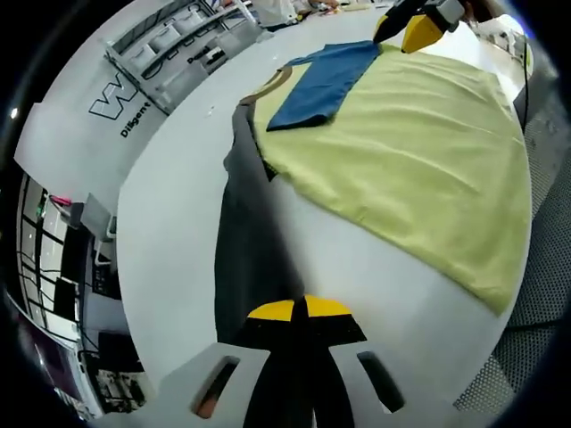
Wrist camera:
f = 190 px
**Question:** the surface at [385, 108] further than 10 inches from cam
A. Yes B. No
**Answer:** B.

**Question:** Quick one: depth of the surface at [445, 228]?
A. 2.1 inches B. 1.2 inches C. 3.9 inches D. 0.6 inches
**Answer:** C.

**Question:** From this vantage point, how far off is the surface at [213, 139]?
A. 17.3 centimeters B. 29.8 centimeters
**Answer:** B.

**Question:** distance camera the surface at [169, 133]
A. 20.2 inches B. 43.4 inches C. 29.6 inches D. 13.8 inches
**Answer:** A.

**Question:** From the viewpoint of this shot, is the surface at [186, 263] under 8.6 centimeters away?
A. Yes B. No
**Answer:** B.

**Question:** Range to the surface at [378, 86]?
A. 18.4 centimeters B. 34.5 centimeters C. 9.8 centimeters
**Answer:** A.

